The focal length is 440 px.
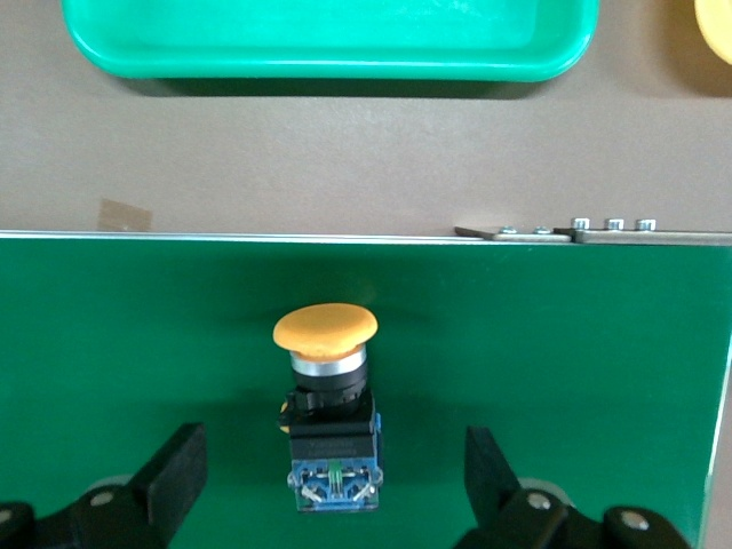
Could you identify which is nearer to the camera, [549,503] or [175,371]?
[549,503]

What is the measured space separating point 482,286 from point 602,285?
51 mm

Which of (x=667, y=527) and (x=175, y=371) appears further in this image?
(x=175, y=371)

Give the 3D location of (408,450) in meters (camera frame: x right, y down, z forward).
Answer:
(0.018, 0.077, 0.195)

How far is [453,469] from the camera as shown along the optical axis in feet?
0.646

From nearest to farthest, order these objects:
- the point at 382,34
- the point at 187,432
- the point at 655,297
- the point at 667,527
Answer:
the point at 667,527 < the point at 187,432 < the point at 655,297 < the point at 382,34

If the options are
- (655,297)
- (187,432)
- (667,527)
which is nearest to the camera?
(667,527)

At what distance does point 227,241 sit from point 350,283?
5.3cm

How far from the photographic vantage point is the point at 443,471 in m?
0.197

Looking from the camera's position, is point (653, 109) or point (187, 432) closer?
point (187, 432)

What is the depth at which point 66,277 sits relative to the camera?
7.17 inches

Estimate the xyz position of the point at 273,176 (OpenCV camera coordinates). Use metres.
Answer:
(-0.052, -0.055, 0.245)

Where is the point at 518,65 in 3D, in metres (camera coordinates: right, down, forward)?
(0.072, -0.101, 0.211)

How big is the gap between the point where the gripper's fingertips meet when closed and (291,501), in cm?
5.9

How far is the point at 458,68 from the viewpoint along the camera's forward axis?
211 mm

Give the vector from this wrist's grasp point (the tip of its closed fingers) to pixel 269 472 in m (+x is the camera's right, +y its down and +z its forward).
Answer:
(-0.033, 0.028, 0.032)

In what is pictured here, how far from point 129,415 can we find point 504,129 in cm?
23.2

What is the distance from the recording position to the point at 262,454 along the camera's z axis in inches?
7.67

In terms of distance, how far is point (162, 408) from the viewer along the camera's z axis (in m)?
0.191

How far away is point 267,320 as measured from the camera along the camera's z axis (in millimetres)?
185

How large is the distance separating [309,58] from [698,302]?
8.15 inches

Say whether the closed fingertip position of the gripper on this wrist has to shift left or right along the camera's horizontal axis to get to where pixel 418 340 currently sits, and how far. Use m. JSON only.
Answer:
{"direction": "right", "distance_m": 0.032}

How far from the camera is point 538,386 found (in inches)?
7.55

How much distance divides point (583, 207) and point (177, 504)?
23.7cm

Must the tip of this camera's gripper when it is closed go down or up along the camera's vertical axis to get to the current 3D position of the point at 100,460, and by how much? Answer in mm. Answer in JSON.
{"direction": "down", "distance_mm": 22}

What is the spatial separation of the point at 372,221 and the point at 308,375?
111mm

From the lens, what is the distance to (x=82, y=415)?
0.192 metres
